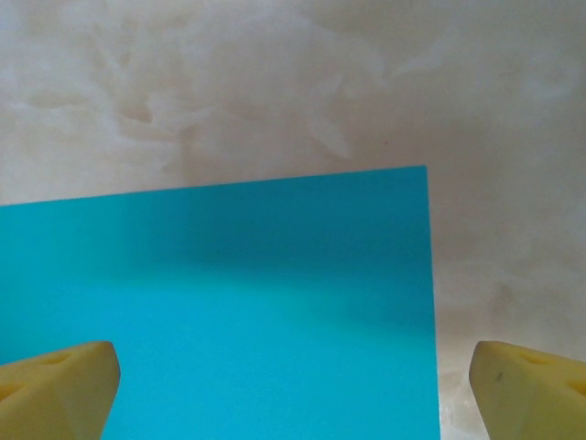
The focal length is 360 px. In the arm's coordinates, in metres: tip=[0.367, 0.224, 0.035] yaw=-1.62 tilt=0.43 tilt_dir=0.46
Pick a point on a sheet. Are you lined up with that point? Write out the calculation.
Sheet: pixel (238, 302)
Where the gripper would land: (312, 323)
Error right in the picture ~ -0.025 m
Error up in the picture ~ 0.006 m
Picture right, in the arm's axes = (cos(yaw), sin(yaw)) = (cos(-1.62), sin(-1.62)) = (-0.049, -0.999)
Picture up, in the arm's axes = (-sin(yaw), cos(yaw)) = (0.999, -0.049)
Move = error right * picture right + error up * picture up = -0.025 * (-0.049, -0.999) + 0.006 * (0.999, -0.049) = (0.007, 0.025) m
New position = tip + move = (0.367, 0.224) + (0.007, 0.025) = (0.374, 0.249) m
Length of the move = sqrt(0.007**2 + 0.025**2) = 0.026 m
Lined up (within 0.02 m)? 0.026 >= 0.02, so no
